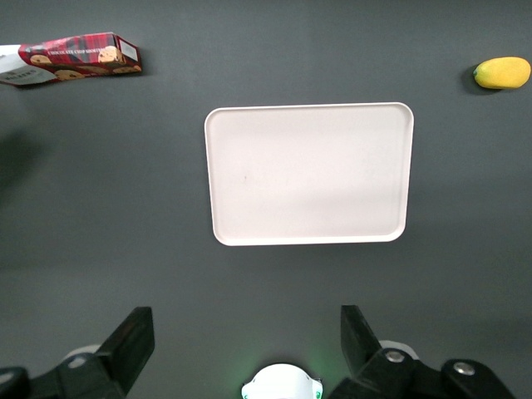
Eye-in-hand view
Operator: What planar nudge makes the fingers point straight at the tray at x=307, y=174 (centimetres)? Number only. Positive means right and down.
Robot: [8.6, -3.5]
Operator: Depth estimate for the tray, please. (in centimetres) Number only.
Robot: 58.1
